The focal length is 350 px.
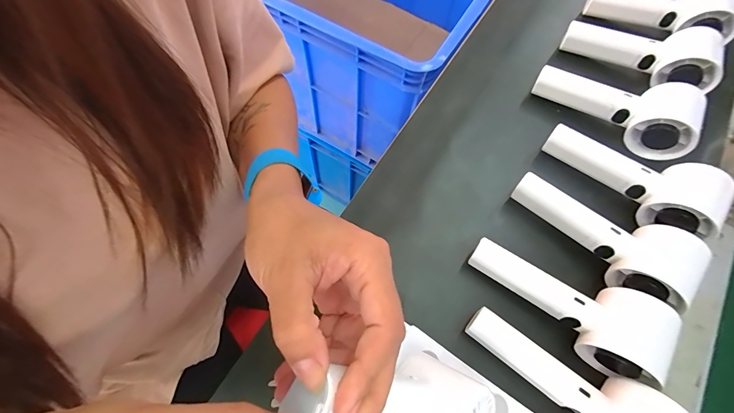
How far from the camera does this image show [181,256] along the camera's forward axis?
0.696ft

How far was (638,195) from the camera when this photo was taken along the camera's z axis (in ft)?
1.078

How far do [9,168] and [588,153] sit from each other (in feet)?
1.349

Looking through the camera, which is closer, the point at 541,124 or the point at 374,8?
the point at 541,124

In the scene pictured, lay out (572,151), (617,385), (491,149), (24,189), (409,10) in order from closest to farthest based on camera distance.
(24,189)
(617,385)
(572,151)
(491,149)
(409,10)

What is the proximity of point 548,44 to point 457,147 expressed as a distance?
8.23 inches

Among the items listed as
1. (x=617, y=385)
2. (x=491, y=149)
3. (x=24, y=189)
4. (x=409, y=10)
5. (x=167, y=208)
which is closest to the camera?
(x=24, y=189)

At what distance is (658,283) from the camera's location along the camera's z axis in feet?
0.902

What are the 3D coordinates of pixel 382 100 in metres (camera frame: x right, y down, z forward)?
(0.026, -0.179, 0.592)

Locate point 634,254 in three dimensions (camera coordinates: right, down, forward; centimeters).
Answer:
(22.1, 3.9, 28.8)

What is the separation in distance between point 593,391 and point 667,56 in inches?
14.46

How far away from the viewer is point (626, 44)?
0.391m

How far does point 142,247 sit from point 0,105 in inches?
3.51

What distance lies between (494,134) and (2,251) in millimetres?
390

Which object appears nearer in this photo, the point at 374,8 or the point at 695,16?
the point at 695,16

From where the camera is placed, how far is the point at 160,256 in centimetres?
20.5

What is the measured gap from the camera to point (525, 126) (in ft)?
1.269

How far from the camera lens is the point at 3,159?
14.3cm

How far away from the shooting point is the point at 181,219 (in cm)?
20.5

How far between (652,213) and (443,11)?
0.802 meters

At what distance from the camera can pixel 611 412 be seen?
24.1cm

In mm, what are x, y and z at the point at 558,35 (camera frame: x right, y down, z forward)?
(248, -221, 450)
